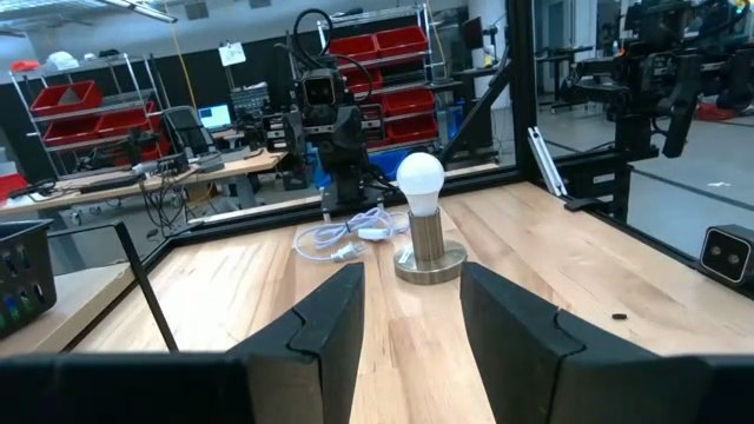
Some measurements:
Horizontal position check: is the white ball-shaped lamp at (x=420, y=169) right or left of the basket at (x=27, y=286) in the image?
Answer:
Right.
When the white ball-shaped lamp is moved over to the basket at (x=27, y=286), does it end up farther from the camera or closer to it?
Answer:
Closer.
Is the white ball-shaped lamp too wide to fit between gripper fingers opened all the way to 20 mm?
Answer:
Yep.
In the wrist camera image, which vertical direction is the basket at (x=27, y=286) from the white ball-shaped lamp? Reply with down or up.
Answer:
Down.
